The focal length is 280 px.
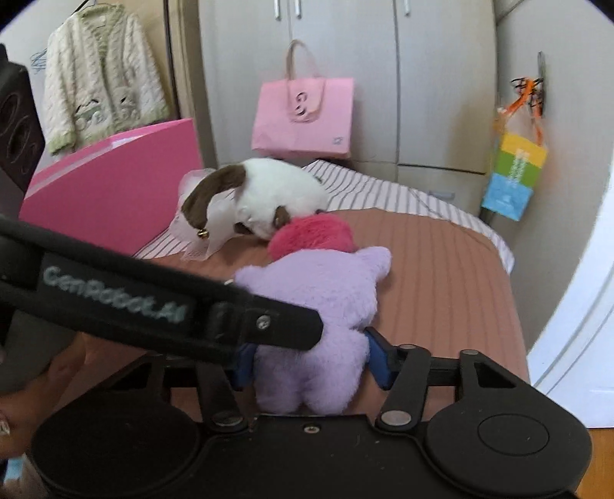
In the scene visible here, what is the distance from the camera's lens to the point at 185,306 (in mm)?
66

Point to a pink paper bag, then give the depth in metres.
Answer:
(303, 115), 0.783 metres

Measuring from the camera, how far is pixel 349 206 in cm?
30.8

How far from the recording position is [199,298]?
6.7cm

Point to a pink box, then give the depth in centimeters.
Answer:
(115, 180), 21.1 centimeters

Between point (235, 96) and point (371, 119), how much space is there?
1.636 feet

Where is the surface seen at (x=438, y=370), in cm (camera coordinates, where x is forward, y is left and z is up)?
(8.3, -4.2, -3.3)

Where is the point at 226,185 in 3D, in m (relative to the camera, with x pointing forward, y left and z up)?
(0.202, 0.062, 0.064)

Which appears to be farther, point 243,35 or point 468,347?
point 243,35

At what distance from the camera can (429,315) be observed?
17.6cm

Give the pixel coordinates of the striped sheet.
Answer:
(384, 192)

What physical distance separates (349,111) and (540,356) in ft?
2.672

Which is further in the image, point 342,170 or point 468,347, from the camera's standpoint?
point 342,170

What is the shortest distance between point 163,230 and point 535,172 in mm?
665

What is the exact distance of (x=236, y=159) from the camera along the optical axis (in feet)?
3.403

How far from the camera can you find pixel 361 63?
0.737 m

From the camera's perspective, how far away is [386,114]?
2.719ft

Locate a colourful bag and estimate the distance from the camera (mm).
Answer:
(514,177), 470 mm

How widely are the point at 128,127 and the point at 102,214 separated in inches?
40.26

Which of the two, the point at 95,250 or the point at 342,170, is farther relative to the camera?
the point at 342,170

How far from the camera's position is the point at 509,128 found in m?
0.438
